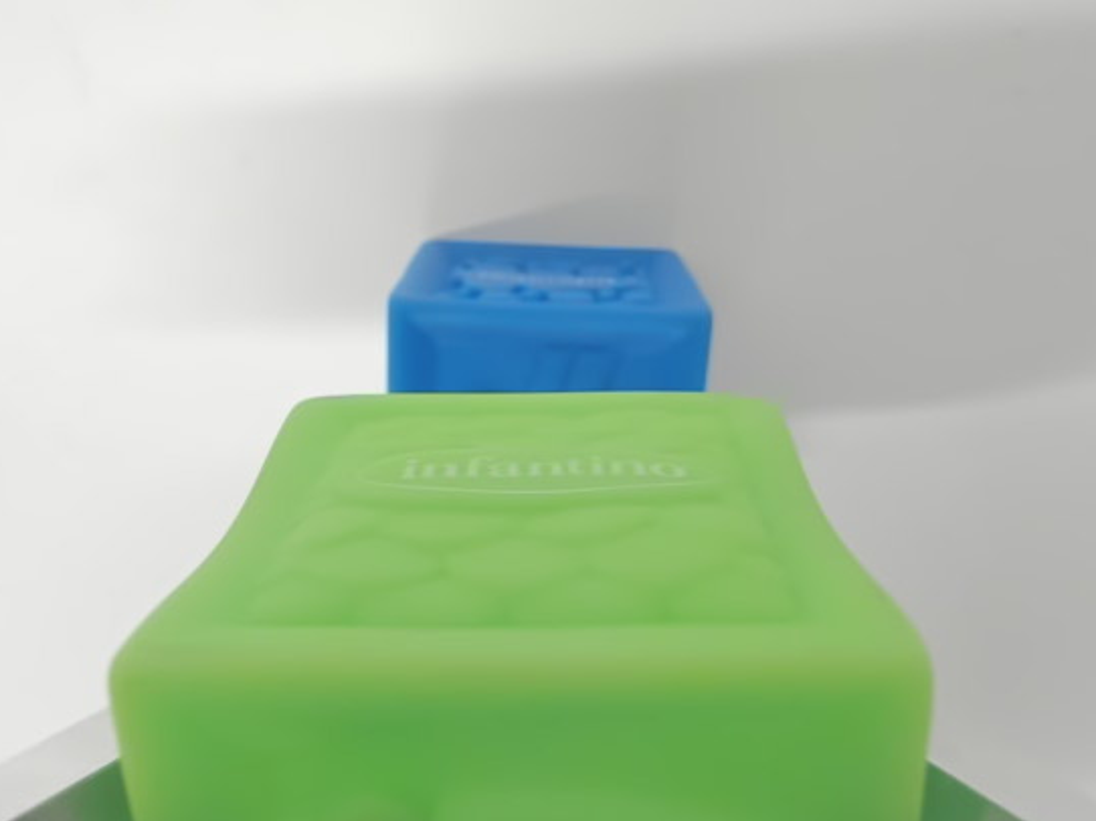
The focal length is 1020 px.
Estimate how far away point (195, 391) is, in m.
0.225
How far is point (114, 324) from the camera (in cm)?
22.1
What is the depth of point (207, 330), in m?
0.221
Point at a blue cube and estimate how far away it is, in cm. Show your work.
Pixel: (484, 314)
Edges: (389, 316), (710, 316)
Span in the image = 710 - 389 = 321 px
Physical span ≈ 5.3 cm
Depth = focal length × physical span / span in the image = 1020 × 5.3 / 321 = 16.8 cm
